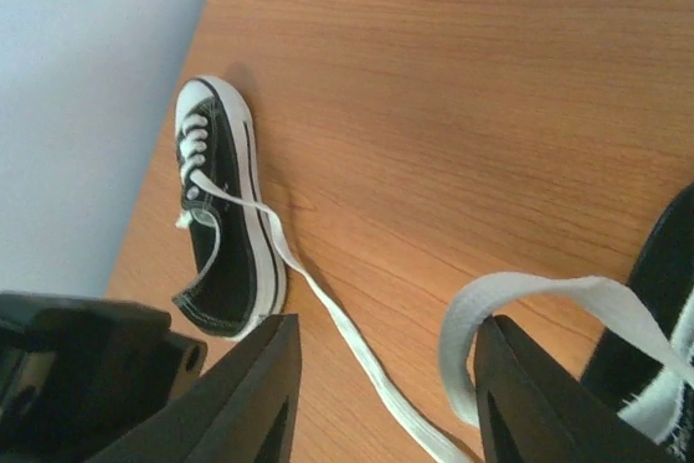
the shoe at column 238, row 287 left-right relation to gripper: Left.
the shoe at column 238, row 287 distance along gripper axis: 7.2 in.
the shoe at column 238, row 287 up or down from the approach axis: Down.
